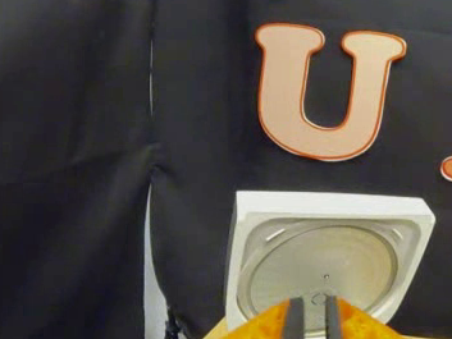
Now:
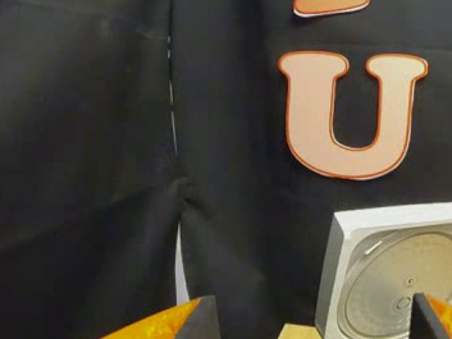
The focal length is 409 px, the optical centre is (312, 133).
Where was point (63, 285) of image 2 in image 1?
[13, 241]
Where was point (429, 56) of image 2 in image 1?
[409, 37]
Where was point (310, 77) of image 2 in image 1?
[284, 50]
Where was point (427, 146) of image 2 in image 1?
[398, 132]
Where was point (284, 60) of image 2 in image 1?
[261, 32]
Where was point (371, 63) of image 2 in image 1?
[348, 40]
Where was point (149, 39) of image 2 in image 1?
[130, 6]
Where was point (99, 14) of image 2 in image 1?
out of view
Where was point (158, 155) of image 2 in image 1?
[130, 122]
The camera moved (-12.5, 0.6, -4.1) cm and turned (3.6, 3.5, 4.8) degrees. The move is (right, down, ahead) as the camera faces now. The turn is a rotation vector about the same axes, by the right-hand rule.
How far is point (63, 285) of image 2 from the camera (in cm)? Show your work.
Match in image 1: (13, 241)
Lens distortion: too large to triangulate
Depth ~ 56.8 cm
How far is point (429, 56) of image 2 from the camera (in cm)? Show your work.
Match in image 1: (409, 37)
Lens distortion: too large to triangulate
Depth ~ 87.7 cm
